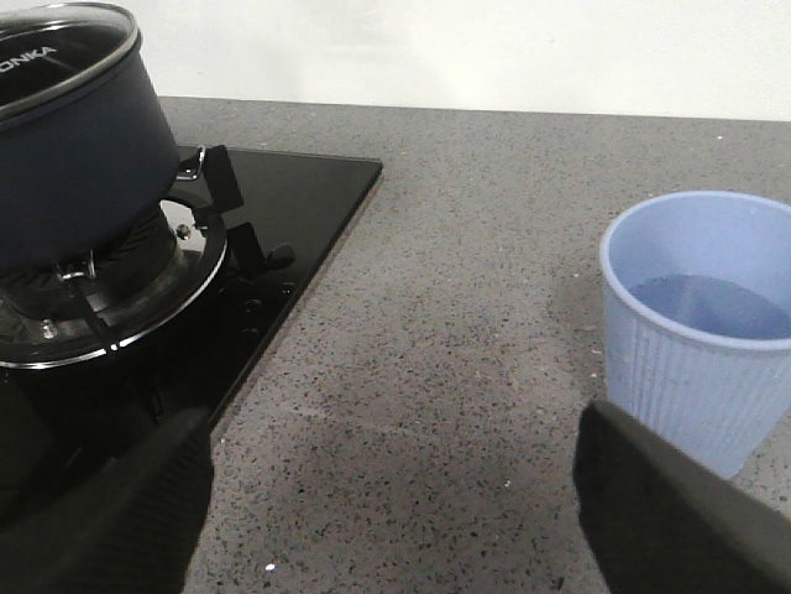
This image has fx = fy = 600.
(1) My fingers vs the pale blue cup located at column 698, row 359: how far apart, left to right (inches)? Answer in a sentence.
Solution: The off-center distance of the pale blue cup located at column 698, row 359 from the gripper centerline is 3.7 inches to the right.
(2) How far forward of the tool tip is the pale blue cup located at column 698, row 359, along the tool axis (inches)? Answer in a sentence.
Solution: Looking down the gripper's axis, the fingertips are behind the pale blue cup located at column 698, row 359 by 2.9 inches.
